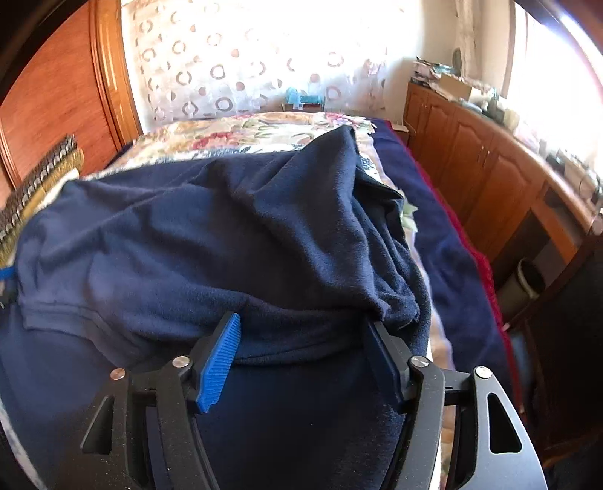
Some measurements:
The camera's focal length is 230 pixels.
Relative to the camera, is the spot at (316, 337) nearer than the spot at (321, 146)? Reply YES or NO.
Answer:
YES.
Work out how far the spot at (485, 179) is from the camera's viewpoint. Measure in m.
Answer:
I'd estimate 0.81 m.
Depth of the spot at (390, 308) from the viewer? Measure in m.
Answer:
It's about 0.11 m away.
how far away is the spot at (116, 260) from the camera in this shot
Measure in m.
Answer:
Somewhere near 0.14 m.
